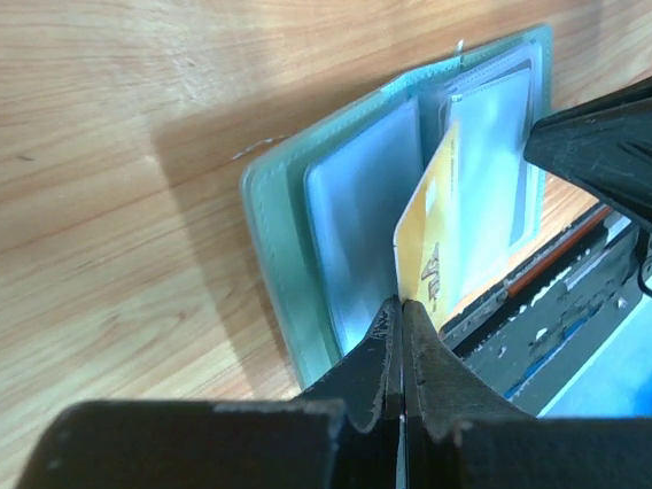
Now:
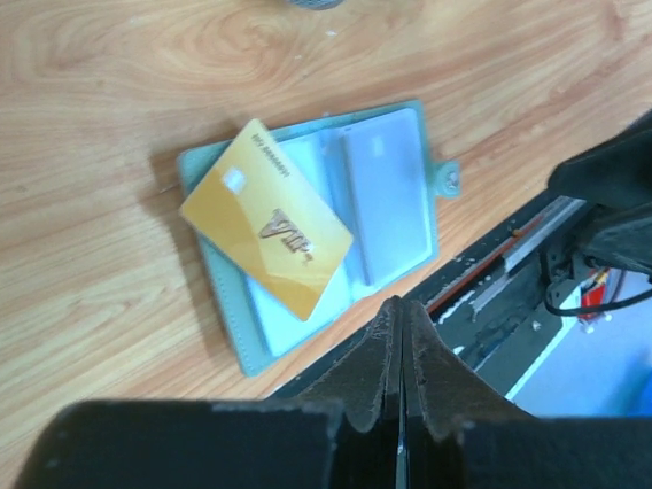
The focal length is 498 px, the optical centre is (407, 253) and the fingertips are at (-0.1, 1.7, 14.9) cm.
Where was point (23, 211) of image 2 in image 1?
[31, 197]
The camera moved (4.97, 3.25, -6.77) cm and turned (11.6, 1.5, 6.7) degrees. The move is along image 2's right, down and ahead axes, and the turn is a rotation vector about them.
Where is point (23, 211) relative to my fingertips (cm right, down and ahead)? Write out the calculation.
In image 1: (31, 197)
Lens distortion: small
Without the rotation = (31, 197) rotated by (-11.6, -1.5, -6.7) degrees = (9, 344)
Disparity in y = 344 − 211 = 133 px
Pixels from centre = 344 − 253 = 91 px
Depth = (focal length × move down − pixels from centre × move ahead) ÷ disparity = (498 × 3.25 − 91 × (-6.77)) ÷ 133 = (1618.5 − (-616.07)) ÷ 133 = 2234.57 ÷ 133 = 16.8 cm
Right of the camera = (x − centre x) × depth ÷ focal length = (23 − 407) × 16.8 ÷ 498 = -13.0 cm
Down from the camera = (y − centre y) × depth ÷ focal length = (211 − 253) × 16.8 ÷ 498 = -1.4 cm
Offset = (right, down, depth) − fingertips = (-13.0, -1.4, 16.8) − (-0.1, 1.7, 14.9) = (-12.9, -3.1, 1.9) cm
Would closing now pinch that exact spot? no
